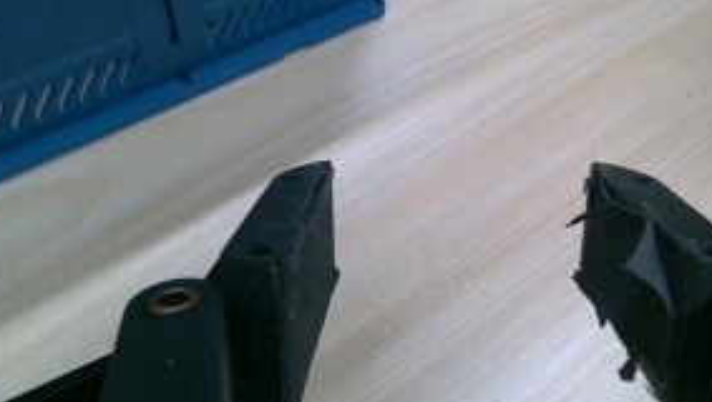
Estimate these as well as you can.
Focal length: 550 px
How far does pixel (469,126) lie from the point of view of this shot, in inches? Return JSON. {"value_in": 8.1}
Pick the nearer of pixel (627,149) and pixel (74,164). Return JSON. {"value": "pixel (74,164)"}
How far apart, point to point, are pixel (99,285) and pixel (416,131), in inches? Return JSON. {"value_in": 4.5}
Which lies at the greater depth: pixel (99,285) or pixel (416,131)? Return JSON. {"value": "pixel (416,131)"}
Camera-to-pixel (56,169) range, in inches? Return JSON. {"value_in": 7.1}
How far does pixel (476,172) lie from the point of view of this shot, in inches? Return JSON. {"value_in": 7.8}
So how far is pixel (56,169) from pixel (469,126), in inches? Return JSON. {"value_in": 5.5}
